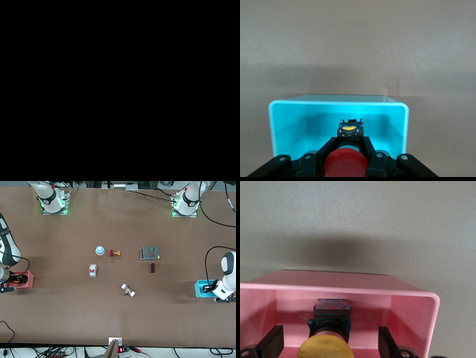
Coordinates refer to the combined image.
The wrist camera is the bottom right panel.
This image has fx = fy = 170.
Q: From the gripper's perspective, how far above or below its aim is the pink bin seen at [416, 312]? Answer in mm. Use a full sentence.
A: To bring the jaws onto the pink bin seen at [416, 312] vertically in the wrist view, the gripper should travel 26 mm up.
Q: Give me the side offset to the pink bin seen at [416, 312], measured from the fingertips. Answer in mm. Use a full sentence.
A: Laterally, the pink bin seen at [416, 312] lies away from the gripper tips by 72 mm right.
Q: The untouched yellow button seen at [326, 356]: nearer than 20 mm to the end effector's fingertips? (Y/N)
A: N
